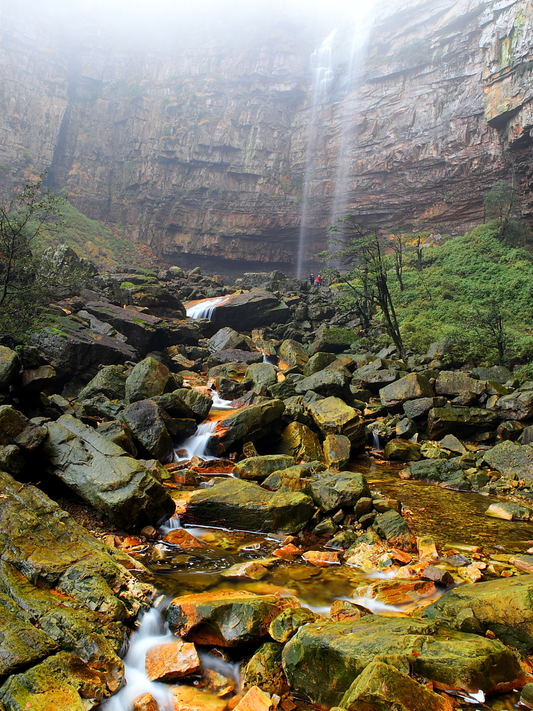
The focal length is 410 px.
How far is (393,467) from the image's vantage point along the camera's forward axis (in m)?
8.80

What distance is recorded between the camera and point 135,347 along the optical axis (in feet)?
50.8

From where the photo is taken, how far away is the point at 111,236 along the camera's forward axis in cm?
3988

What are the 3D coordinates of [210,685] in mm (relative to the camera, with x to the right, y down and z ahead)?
(-402, 2374, 2973)

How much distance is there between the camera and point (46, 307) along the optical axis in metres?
11.4

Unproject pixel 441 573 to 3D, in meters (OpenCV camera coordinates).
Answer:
(1.80, 2.24, 4.26)

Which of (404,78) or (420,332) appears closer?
(420,332)

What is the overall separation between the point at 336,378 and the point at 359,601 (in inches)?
282

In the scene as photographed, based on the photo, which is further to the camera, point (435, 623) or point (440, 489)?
point (440, 489)

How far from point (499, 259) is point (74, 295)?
22.9 m

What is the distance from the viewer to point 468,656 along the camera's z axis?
269 centimetres

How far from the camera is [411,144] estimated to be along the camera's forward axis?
34.1 meters

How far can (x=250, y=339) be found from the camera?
19.3m

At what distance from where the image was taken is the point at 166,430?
8.21 m

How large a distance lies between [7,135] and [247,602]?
47289 millimetres

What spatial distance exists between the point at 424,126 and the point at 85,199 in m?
32.5

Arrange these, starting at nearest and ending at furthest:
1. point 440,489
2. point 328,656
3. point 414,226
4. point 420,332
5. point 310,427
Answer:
point 328,656
point 440,489
point 310,427
point 420,332
point 414,226

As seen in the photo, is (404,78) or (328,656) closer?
(328,656)

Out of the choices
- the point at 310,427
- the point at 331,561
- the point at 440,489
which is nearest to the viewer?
the point at 331,561

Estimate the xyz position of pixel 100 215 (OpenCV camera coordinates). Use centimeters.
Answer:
(-1699, -1438, 4244)

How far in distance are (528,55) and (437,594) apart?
31.2 meters

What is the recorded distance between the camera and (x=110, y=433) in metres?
6.93

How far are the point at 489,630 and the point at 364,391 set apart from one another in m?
9.16
